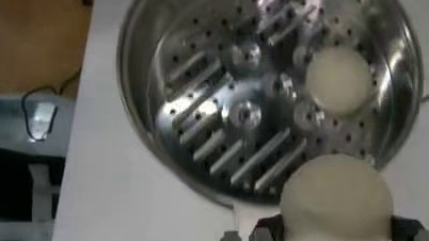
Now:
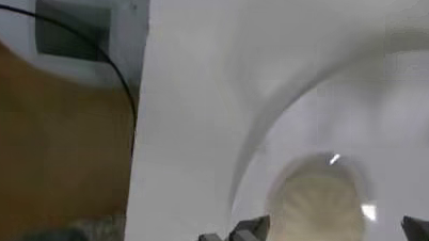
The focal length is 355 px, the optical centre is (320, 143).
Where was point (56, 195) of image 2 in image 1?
out of view
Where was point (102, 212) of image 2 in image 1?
out of view
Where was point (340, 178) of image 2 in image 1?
out of view
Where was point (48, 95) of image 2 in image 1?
out of view
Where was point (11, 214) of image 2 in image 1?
out of view
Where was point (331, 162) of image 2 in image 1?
out of view
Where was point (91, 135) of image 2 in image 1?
out of view
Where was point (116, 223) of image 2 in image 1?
out of view
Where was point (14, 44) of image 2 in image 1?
out of view
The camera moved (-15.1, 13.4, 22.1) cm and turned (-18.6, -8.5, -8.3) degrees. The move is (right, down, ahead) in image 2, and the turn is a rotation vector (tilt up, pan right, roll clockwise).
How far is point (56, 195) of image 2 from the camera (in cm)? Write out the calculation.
Same point in image 1: out of view, so can't triangulate
Depth by eye ≈ 105.8 cm
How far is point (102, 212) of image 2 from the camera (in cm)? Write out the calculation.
Same point in image 1: out of view, so can't triangulate
Depth by eye ≈ 106.1 cm
